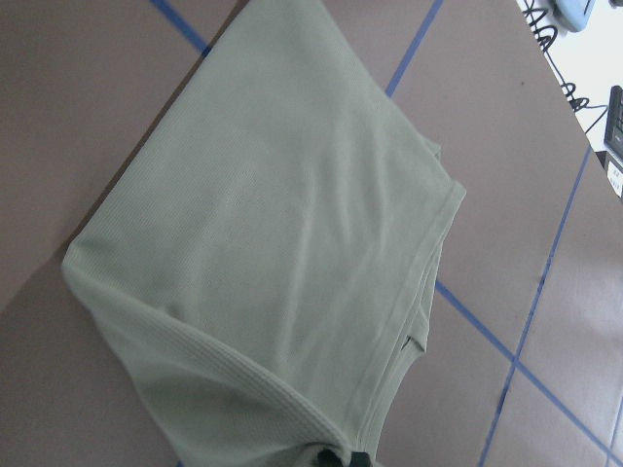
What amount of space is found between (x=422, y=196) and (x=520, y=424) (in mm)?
404

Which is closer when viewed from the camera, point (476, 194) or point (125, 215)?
point (125, 215)

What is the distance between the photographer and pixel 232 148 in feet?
1.165

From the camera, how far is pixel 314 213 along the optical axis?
0.401m

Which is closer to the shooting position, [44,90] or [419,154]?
[44,90]

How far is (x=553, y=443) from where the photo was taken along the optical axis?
727 millimetres

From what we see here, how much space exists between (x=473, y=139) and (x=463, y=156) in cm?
2.9

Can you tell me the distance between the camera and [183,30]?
1.082 ft

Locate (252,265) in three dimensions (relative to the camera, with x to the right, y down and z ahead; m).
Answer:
(-0.048, 0.023, 0.366)

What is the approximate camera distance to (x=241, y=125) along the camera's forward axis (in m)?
0.360

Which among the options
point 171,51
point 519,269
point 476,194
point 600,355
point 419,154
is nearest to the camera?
point 171,51

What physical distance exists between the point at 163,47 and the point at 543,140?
0.546m

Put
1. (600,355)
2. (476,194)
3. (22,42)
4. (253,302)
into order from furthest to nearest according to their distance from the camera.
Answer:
(600,355), (476,194), (253,302), (22,42)

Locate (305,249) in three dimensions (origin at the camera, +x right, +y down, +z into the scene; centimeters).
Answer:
(-0.6, 1.2, 39.5)

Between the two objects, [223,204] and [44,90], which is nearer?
[44,90]

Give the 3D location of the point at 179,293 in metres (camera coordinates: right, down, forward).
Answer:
(-0.095, 0.041, 0.326)

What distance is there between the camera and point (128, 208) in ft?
1.021

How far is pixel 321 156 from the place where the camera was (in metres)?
0.402

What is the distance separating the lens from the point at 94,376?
304 millimetres

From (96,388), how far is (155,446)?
6.3 cm

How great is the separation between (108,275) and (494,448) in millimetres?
561

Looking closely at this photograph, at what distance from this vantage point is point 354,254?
0.430 metres

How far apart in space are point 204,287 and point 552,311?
58.0 centimetres
